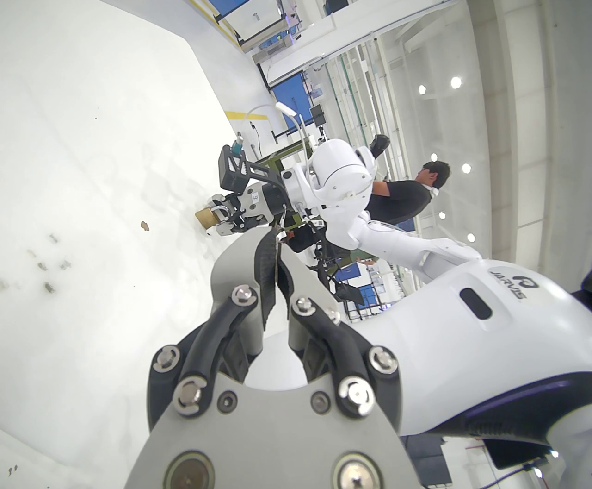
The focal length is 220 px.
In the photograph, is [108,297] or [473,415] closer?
[108,297]

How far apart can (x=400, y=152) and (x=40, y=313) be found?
641.5 centimetres

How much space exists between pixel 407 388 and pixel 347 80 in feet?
20.593

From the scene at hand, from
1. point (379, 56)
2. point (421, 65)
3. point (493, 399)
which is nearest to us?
point (493, 399)

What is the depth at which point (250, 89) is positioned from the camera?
4.019 m

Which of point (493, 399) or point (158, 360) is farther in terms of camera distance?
point (493, 399)

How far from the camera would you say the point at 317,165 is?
14.15 inches

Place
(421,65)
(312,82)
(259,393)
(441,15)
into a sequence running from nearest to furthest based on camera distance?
(259,393) < (441,15) < (421,65) < (312,82)

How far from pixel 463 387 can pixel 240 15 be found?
5.329 metres

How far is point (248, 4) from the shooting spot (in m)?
3.342

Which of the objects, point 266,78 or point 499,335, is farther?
point 266,78

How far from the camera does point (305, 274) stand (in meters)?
0.105

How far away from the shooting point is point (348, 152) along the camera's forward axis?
349 mm

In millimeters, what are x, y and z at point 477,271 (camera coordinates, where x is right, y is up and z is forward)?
(350, -43, 373)

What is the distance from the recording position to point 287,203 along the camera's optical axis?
365 millimetres

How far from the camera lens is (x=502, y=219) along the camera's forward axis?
13.381ft

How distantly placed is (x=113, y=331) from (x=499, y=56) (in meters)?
5.177

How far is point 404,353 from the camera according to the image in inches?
14.29

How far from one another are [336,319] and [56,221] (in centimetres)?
26.3

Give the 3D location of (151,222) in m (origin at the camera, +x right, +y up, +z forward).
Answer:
(-0.181, 0.035, 0.309)

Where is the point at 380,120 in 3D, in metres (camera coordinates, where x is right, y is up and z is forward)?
(2.372, 2.985, 5.077)

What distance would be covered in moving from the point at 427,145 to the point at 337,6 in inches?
133.77

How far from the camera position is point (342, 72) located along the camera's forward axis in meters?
4.947
